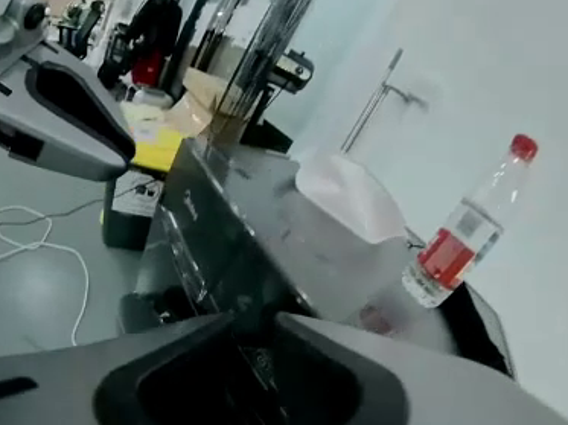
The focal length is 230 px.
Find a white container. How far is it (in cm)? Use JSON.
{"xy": [355, 197], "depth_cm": 31.7}
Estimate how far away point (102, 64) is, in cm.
297.3
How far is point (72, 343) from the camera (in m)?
0.632
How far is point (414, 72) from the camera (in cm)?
69.2
